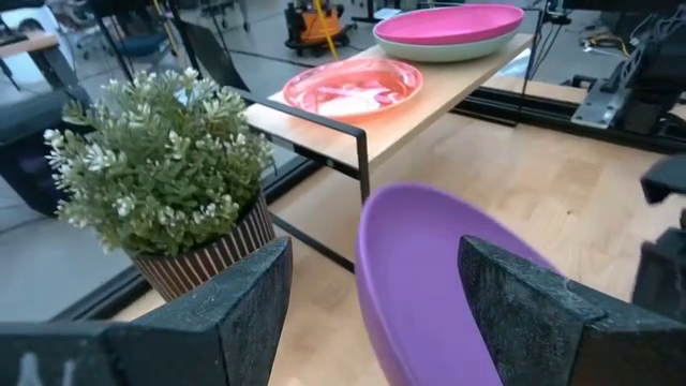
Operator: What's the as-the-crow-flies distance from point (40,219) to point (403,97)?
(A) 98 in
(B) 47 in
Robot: A
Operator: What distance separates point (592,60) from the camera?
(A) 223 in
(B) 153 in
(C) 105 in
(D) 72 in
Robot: C
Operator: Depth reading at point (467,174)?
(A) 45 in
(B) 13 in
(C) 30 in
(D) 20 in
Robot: D
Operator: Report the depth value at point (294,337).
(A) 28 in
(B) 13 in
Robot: B
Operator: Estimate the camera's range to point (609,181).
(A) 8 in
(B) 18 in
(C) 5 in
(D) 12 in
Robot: B
